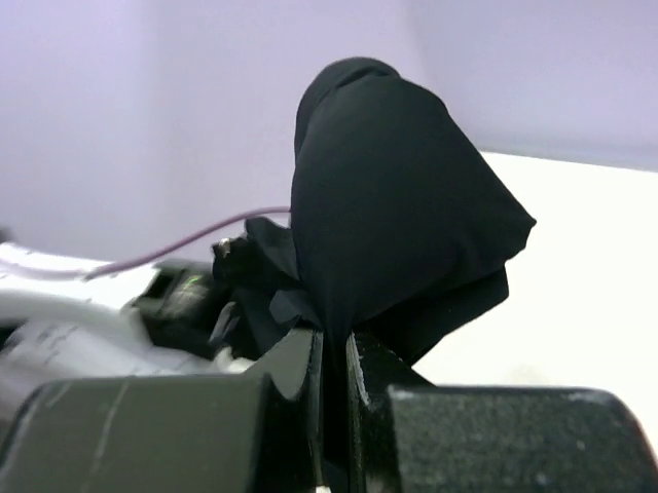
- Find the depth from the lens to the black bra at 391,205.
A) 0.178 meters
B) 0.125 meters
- B
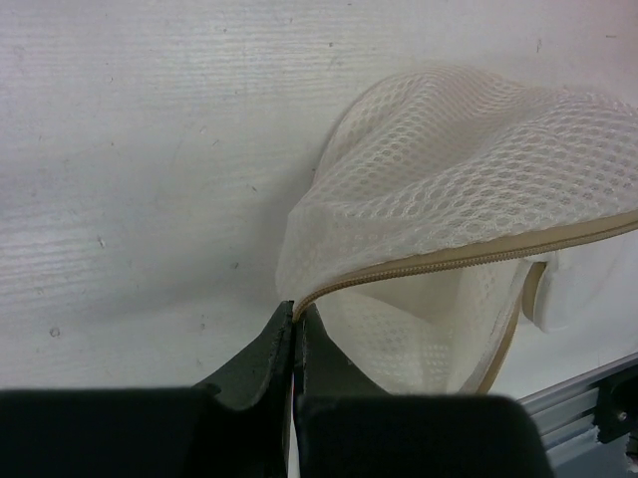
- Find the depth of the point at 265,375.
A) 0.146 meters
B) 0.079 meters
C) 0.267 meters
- B
